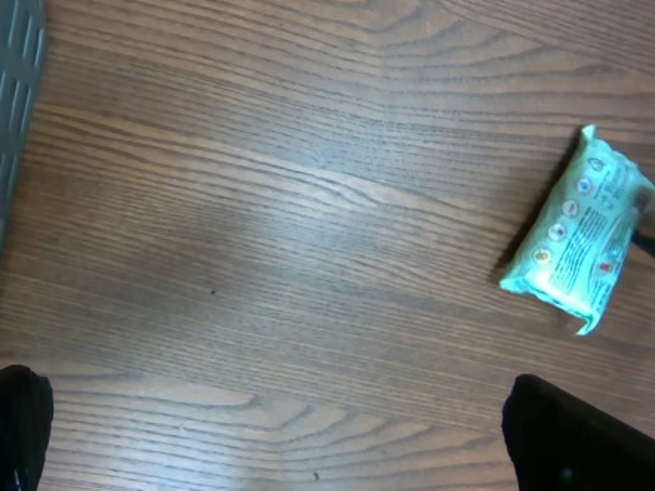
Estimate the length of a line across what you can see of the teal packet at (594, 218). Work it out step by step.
True size: about 11.5 cm
Opposite edges: (546, 301), (629, 160)
Size in pixels = sqrt((629 - 546)^2 + (301 - 160)^2) = 164 px
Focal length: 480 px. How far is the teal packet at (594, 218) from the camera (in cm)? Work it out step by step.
Depth = focal length * true size / size in pixels = 480 * 11.5 / 164 = 33.7 cm
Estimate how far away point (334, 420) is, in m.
0.342
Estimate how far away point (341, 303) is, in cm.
33.5
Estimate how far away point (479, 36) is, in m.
0.329
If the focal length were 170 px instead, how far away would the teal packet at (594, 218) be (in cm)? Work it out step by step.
Depth = focal length * true size / size in pixels = 170 * 11.5 / 164 = 11.9 cm
